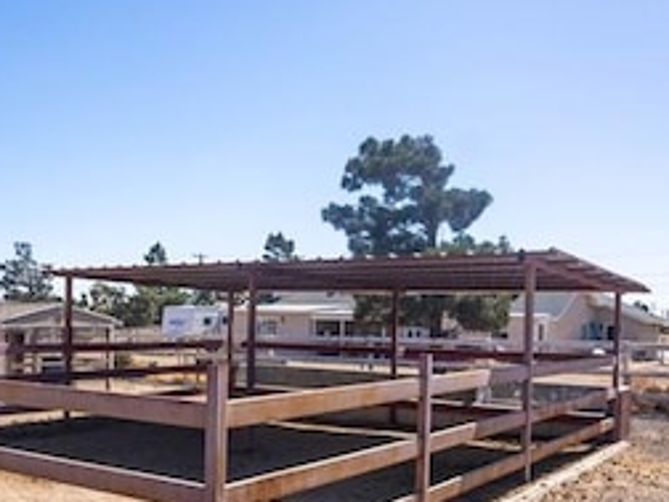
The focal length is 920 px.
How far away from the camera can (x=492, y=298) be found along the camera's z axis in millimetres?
35152

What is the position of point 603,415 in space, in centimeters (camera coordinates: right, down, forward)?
(352, 226, 1334)

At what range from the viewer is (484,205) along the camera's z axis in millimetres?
39612

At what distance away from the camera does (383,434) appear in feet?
42.7

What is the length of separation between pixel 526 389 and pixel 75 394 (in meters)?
5.19

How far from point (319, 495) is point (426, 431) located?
269cm

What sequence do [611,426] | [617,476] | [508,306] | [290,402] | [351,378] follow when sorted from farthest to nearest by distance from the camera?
[508,306]
[351,378]
[611,426]
[617,476]
[290,402]

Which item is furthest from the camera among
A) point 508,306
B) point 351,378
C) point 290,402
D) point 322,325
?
point 322,325

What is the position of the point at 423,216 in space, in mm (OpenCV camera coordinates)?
(3407, -1314, 39665)

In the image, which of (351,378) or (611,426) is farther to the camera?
(351,378)

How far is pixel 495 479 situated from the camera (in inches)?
358

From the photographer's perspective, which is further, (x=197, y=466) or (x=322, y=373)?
(x=322, y=373)

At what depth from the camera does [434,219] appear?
39651mm

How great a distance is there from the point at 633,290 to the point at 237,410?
10298 mm

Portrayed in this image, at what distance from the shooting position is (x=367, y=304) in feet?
117

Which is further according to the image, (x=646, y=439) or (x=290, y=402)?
(x=646, y=439)

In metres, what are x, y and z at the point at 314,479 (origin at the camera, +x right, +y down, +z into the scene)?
(-0.12, 1.33, 5.36)

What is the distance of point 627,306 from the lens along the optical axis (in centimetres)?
5392

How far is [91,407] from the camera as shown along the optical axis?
5.01 m

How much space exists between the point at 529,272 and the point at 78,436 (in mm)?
6567

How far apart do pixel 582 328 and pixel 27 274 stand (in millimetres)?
41413

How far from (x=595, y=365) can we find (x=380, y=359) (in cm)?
853

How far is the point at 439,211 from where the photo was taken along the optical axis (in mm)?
39495
